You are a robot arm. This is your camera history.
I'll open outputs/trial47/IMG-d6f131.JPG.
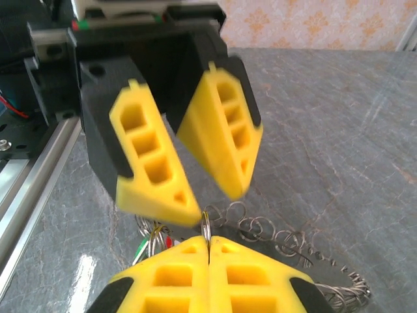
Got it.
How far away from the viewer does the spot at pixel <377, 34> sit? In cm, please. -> 63.0cm.
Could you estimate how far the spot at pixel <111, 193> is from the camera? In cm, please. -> Somewhere near 11.5cm.
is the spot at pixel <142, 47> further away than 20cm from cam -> Nope
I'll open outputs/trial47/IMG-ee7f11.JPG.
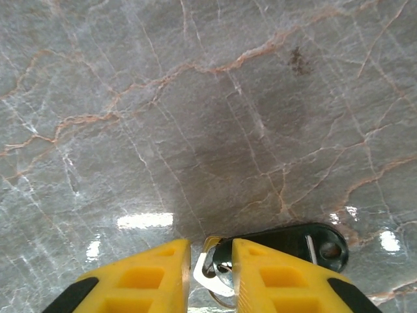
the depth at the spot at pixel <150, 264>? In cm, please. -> Depth: 7.1cm.
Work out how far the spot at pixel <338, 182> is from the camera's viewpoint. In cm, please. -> Depth: 8.5cm.
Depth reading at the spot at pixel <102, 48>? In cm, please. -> About 8.9cm.
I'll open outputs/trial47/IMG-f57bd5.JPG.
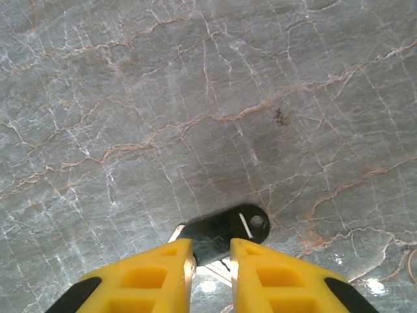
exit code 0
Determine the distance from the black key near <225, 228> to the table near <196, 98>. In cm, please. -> About 6.7cm apart.
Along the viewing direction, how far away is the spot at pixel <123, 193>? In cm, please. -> Depth: 13.6cm.
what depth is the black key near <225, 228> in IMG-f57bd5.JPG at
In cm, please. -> Maybe 12.7cm.
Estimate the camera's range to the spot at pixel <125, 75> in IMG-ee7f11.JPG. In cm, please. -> 9.0cm or so.
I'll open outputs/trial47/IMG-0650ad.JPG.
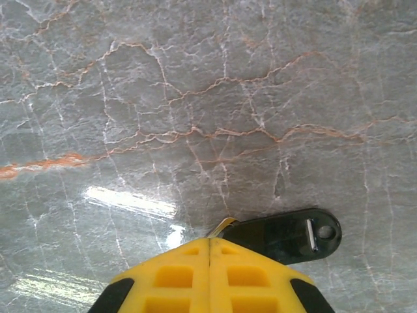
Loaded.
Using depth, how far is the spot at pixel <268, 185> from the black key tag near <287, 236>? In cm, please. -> It comes to 2.2cm.
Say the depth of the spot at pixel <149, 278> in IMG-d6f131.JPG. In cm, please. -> Around 6.4cm.
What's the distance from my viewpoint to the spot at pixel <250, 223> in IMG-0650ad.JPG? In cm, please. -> Close to 10.3cm.
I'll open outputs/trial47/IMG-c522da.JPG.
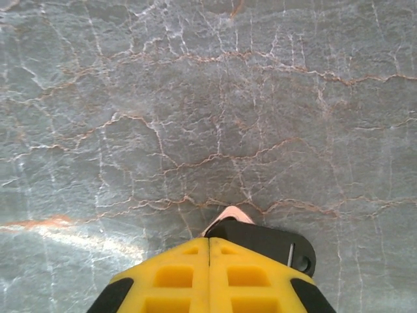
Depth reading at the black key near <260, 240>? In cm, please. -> Close to 10.2cm.
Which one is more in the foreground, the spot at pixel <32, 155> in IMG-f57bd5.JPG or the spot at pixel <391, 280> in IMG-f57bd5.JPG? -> Closer: the spot at pixel <391, 280> in IMG-f57bd5.JPG
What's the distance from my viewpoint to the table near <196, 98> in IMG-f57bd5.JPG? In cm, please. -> It's 12.7cm away.
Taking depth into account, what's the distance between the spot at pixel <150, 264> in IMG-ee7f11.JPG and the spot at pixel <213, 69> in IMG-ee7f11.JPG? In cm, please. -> Looks like 6.3cm.
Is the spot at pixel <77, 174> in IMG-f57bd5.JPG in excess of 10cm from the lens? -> Yep
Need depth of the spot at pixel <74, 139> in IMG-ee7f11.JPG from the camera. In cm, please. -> Estimated at 9.9cm.
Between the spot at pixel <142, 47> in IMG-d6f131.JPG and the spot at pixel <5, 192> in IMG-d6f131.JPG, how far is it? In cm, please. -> ~24.0cm
